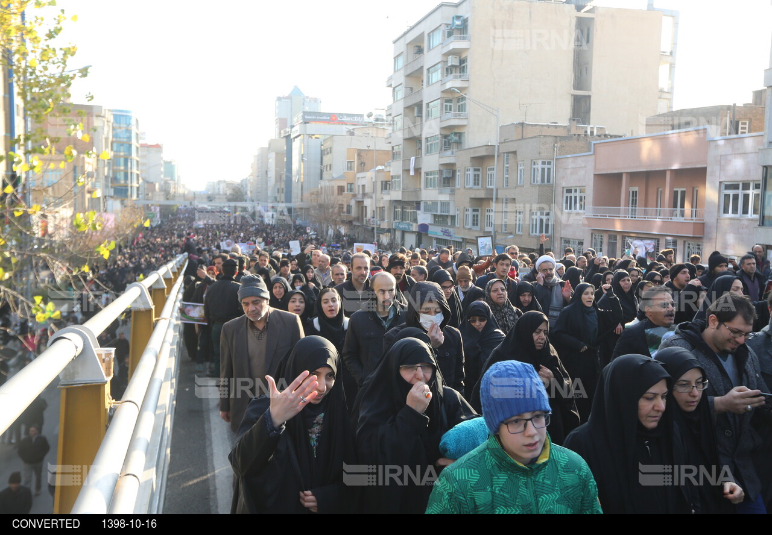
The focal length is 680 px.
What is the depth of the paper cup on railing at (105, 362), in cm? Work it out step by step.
Endpoints: (106, 347), (106, 380)
Physical size ≈ 14.4 cm
Size in the image = 380 - 347 = 33 px
Depth = focal length × physical size / size in the image = 680 × 14.4 / 33 = 296.7 cm
